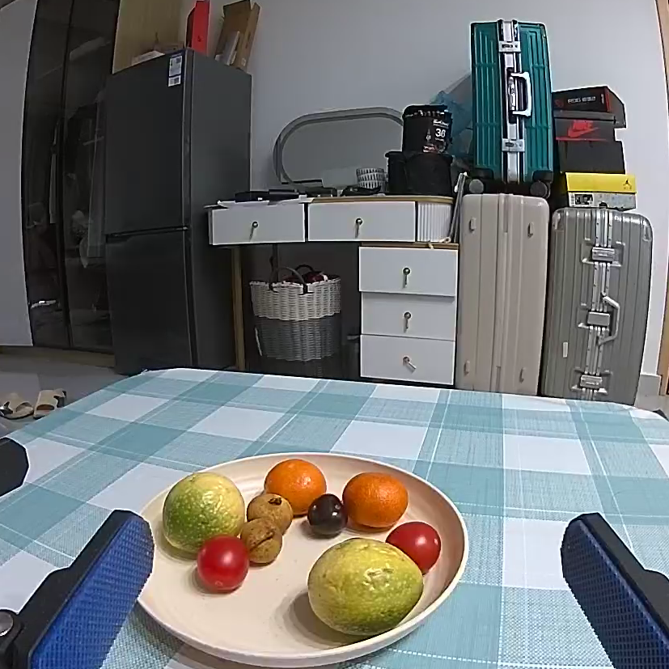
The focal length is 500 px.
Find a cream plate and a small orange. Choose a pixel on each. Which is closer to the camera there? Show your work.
Cream plate: at (264, 623), depth ≈ 23.2 cm
Small orange: at (372, 495), depth ≈ 30.3 cm
Comparison: 23.2 < 30.3
Closer: cream plate
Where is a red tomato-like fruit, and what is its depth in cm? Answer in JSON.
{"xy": [417, 539], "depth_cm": 26.3}
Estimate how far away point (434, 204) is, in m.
1.842
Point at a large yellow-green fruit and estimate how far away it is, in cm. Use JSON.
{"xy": [363, 586], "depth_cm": 20.7}
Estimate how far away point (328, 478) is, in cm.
36.5
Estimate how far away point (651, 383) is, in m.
2.258
